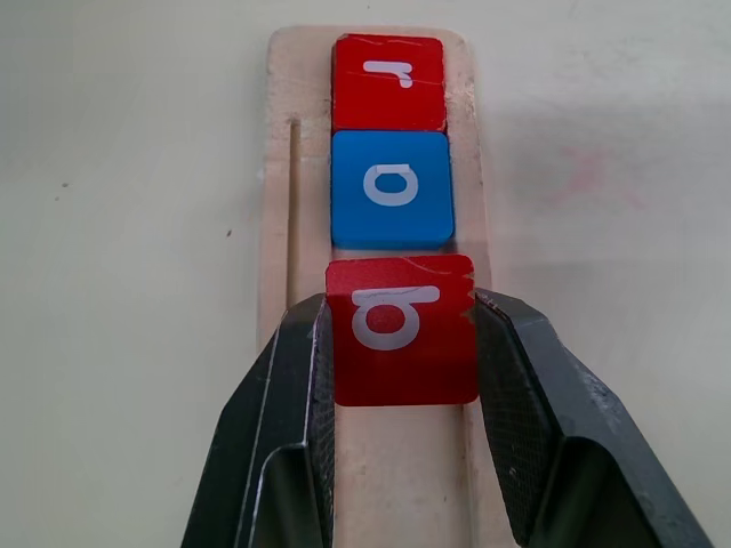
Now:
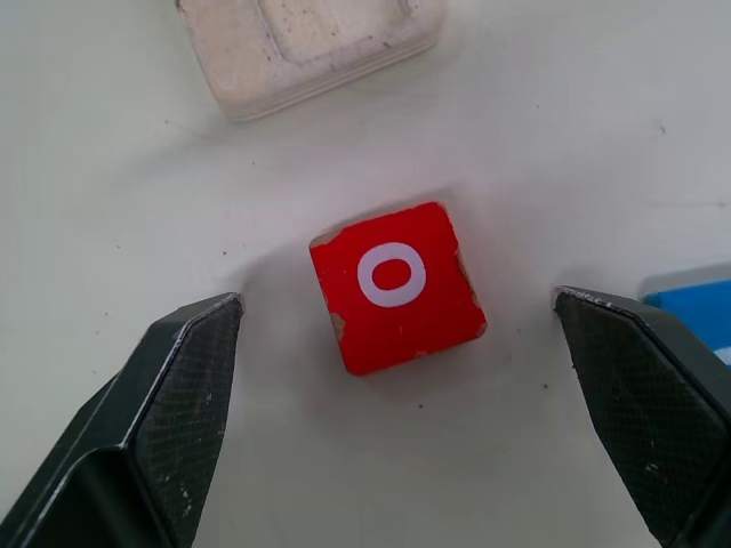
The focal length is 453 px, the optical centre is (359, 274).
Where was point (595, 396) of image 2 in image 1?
on the gripper
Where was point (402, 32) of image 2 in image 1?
out of view
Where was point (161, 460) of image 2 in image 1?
on the gripper
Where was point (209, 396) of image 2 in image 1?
on the gripper
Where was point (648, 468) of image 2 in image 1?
on the gripper
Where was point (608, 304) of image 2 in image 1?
on the gripper
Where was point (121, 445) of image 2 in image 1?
on the gripper
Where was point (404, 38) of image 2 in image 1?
out of view
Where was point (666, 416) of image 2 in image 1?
on the gripper
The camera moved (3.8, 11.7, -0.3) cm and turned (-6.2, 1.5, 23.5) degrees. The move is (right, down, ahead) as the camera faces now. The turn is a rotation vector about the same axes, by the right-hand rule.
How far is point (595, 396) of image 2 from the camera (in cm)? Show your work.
In image 1: it moves with the camera, so can't triangulate
Depth by eye ≈ 8.3 cm
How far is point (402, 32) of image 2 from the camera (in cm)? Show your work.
In image 1: out of view, so can't triangulate
Depth by eye ≈ 10.7 cm
